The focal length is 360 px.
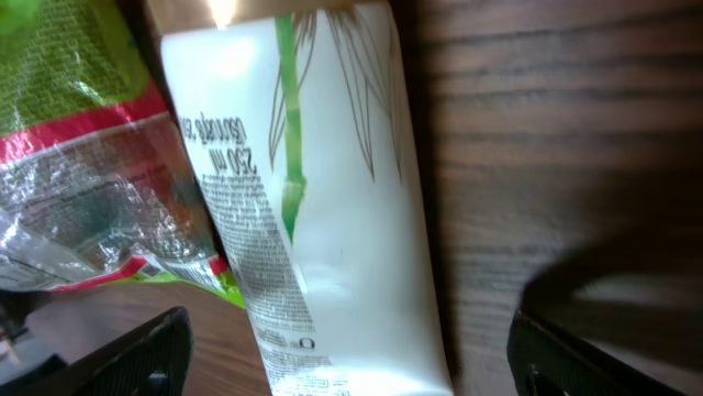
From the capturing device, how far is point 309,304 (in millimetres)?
98

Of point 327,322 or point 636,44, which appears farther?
point 327,322

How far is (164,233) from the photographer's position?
15.5 cm

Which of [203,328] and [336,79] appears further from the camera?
[203,328]

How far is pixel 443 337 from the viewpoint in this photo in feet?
0.386

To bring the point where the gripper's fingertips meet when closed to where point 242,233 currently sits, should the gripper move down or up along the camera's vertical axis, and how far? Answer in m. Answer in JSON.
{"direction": "up", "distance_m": 0.025}

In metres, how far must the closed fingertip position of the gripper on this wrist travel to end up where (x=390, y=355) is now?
0.019

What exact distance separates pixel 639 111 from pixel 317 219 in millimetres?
69

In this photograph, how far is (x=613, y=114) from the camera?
70 mm

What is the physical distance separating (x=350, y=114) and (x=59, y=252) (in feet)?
0.498

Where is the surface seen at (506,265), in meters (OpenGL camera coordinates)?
(0.042, -0.019, -0.095)

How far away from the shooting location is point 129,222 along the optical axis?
0.151 metres

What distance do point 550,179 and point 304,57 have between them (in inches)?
2.39

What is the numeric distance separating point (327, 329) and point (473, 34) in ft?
0.277

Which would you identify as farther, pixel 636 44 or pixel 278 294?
pixel 278 294

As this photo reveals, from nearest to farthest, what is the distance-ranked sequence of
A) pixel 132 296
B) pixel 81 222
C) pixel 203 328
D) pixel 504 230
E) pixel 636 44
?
pixel 636 44 < pixel 504 230 < pixel 81 222 < pixel 203 328 < pixel 132 296

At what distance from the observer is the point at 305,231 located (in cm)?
8.7

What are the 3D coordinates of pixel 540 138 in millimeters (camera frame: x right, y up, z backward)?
(43, 13, -79)

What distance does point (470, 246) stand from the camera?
0.099 meters

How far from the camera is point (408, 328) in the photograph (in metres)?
0.099

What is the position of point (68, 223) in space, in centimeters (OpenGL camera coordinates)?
(-11.4, -1.1, -14.4)

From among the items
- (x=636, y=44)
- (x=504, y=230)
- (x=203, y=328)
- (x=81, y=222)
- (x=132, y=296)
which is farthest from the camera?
(x=132, y=296)

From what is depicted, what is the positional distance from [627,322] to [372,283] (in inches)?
2.40

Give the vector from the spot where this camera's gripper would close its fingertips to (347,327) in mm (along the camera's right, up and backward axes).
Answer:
(0, -2, -5)

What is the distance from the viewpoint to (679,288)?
7.6 centimetres

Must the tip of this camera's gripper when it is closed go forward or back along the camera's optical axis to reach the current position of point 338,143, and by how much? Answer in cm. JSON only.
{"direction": "back", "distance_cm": 1.7}

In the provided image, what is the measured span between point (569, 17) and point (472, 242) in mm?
57
